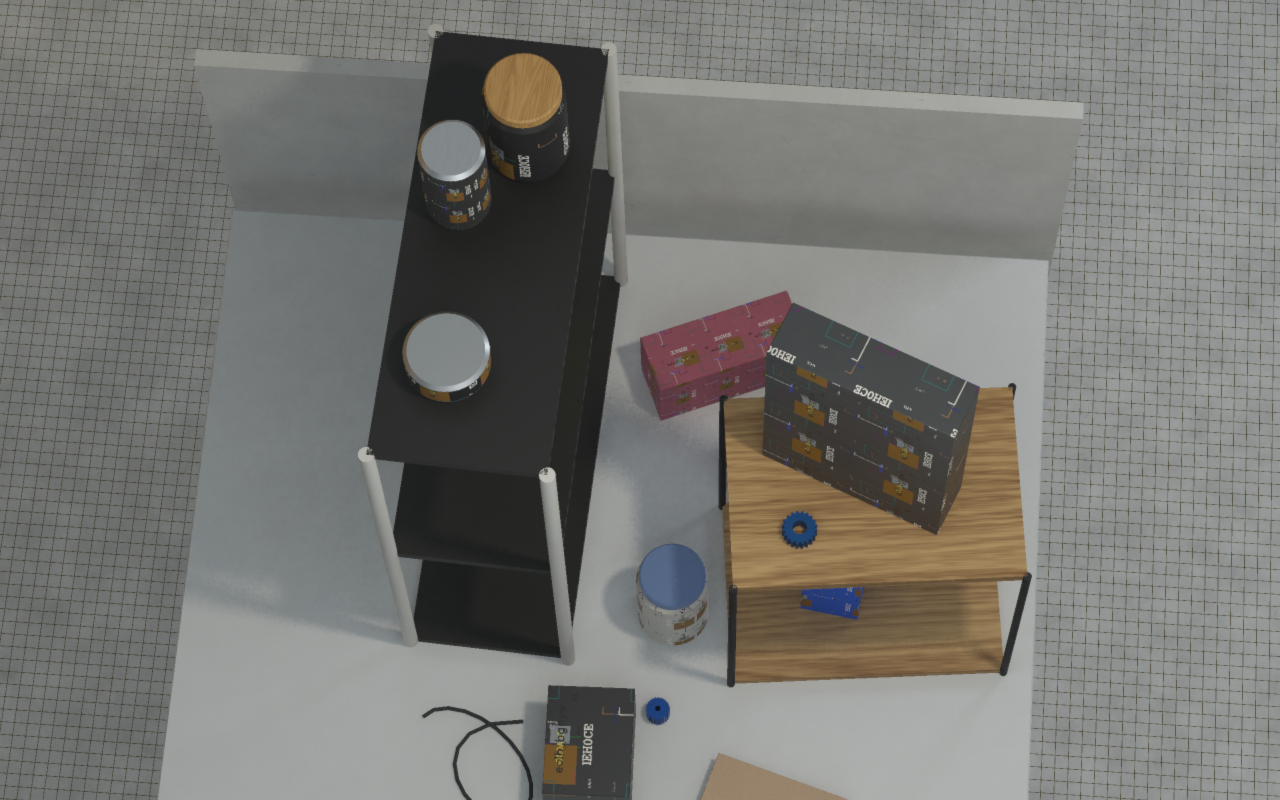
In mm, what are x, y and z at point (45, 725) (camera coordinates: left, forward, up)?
(796, 4890, -436)

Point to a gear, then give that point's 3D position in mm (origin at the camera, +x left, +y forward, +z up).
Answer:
(657, 711), at (-19, 4046, -345)

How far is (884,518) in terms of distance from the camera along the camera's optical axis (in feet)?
12.45

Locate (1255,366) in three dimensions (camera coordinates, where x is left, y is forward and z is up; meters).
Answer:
(-0.852, 5.053, 0.046)

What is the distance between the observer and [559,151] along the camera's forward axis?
362.6 centimetres

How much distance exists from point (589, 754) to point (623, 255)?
59.1 centimetres

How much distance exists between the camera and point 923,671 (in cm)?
406.7

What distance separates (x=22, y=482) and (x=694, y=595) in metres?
1.39

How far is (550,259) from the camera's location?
3.63 meters

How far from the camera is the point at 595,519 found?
4153mm

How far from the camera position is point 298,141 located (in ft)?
13.79

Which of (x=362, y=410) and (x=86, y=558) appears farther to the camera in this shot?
(x=86, y=558)

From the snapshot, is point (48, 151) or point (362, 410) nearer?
point (362, 410)

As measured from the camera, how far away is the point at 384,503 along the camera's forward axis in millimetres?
3677

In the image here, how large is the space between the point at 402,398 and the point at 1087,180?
6.009ft

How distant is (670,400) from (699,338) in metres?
0.08

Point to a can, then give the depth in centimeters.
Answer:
(454, 174), 353.1 centimeters

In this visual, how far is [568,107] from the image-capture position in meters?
3.69
